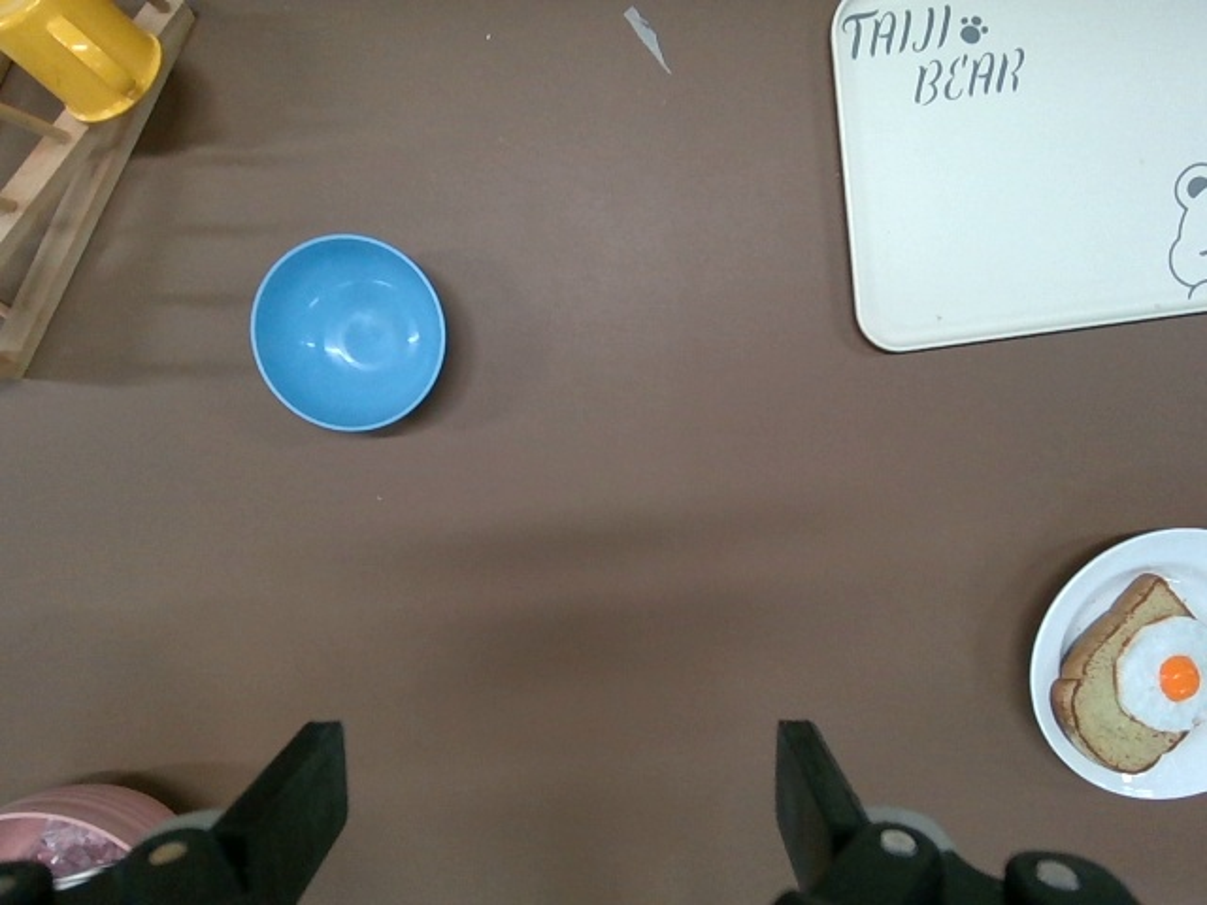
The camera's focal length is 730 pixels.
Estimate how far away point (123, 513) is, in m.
0.57
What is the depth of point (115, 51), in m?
0.46
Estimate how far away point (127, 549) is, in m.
0.58
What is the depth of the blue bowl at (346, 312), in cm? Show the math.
Real size: about 13.8 cm
Edges: (277, 262), (418, 403)
Apparent size = sqrt((418 - 277)^2 + (403 - 262)^2) = 199 px
Depth = focal length * real size / apparent size = 730 * 13.8 / 199 = 50.6 cm
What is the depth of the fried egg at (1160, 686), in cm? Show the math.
Real size: about 8.5 cm
Edges: (1160, 621), (1160, 730)
Apparent size = 730 - 621 = 109 px
Depth = focal length * real size / apparent size = 730 * 8.5 / 109 = 56.9 cm
